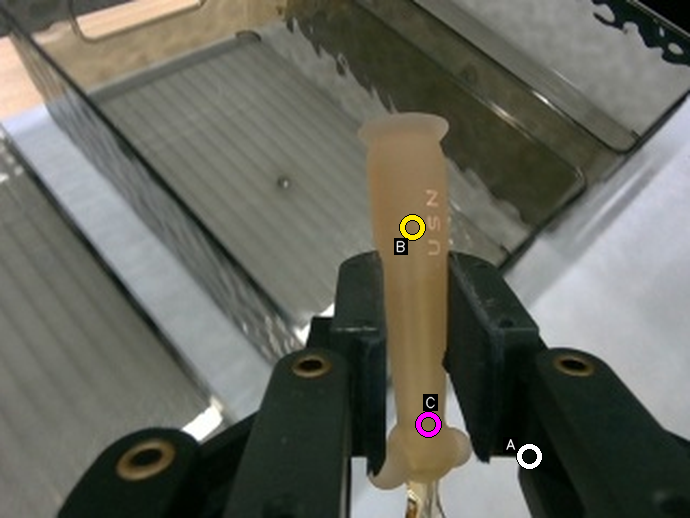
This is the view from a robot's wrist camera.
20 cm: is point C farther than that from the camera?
nope

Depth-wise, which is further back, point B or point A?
point B

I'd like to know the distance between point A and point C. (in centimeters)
2.1 cm

